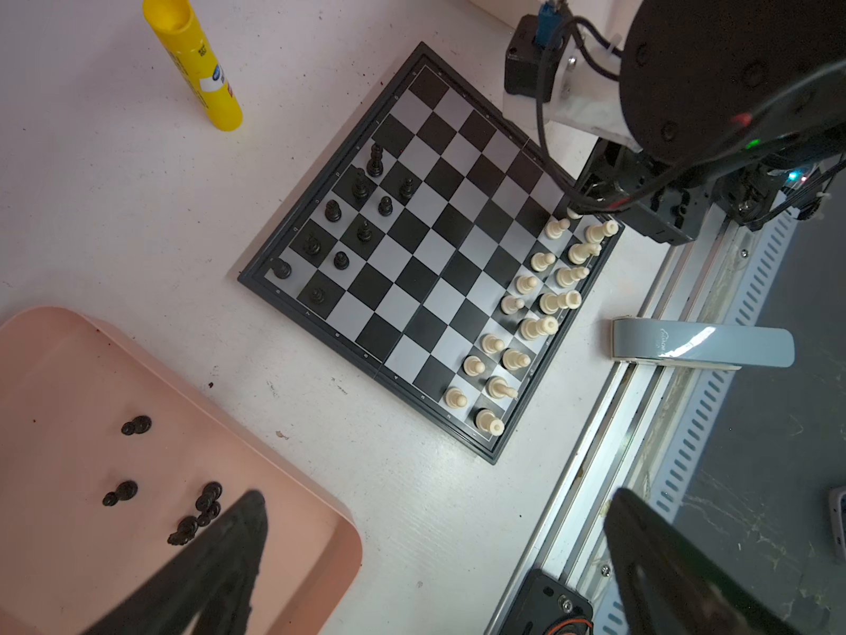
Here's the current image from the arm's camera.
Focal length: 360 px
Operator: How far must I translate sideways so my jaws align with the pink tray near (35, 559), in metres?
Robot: 0.271m left, more or less.
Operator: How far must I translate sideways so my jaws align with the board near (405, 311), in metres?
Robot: 0.021m left, more or less.
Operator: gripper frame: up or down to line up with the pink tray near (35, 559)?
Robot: Move the gripper down.
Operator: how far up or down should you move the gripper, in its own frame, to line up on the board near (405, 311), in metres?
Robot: Move the gripper 0.043m down.
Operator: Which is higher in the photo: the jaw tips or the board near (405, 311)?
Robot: The board near (405, 311) is higher in the photo.
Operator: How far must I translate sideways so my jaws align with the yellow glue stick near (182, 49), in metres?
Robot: 0.147m left, more or less.
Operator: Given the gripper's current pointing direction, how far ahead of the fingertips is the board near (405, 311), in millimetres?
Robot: Still 201mm.
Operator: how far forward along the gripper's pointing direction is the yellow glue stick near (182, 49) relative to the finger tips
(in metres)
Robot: Estimated 0.195m.
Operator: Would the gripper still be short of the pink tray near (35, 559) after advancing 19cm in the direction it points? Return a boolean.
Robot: false
